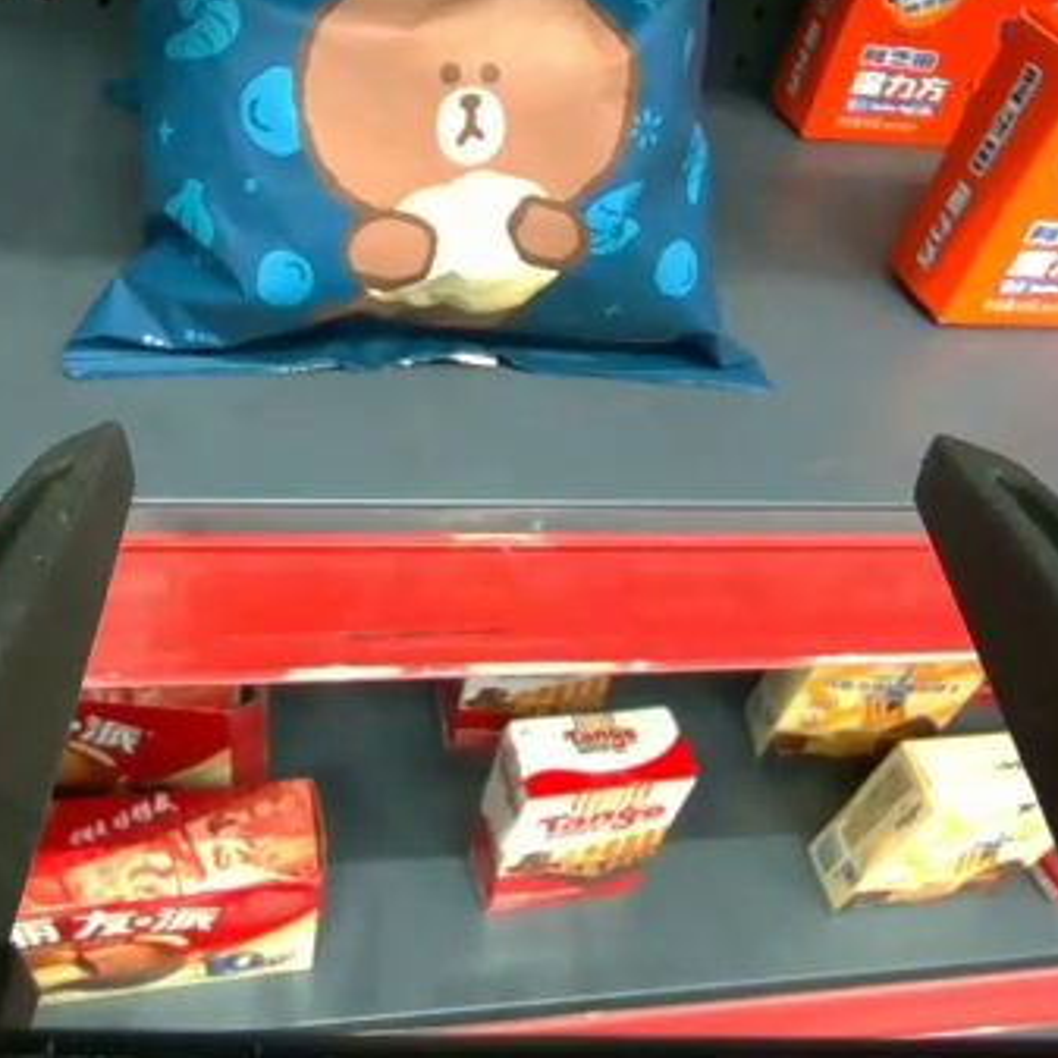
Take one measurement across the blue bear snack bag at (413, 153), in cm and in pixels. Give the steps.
Physical size ≈ 16.8 cm
Opposite edges: (144, 151), (706, 157)
Size in pixels = √((706 - 144)² + (157 - 151)²) = 562 px
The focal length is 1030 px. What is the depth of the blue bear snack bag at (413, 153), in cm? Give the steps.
Depth = focal length · physical size / size in pixels = 1030 · 16.8 / 562 = 30.8 cm
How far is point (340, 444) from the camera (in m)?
0.294
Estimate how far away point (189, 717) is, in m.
0.588
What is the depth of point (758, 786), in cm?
72.2
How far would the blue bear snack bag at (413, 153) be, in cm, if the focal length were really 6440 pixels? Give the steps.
Depth = focal length · physical size / size in pixels = 6440 · 16.8 / 562 = 192.5 cm
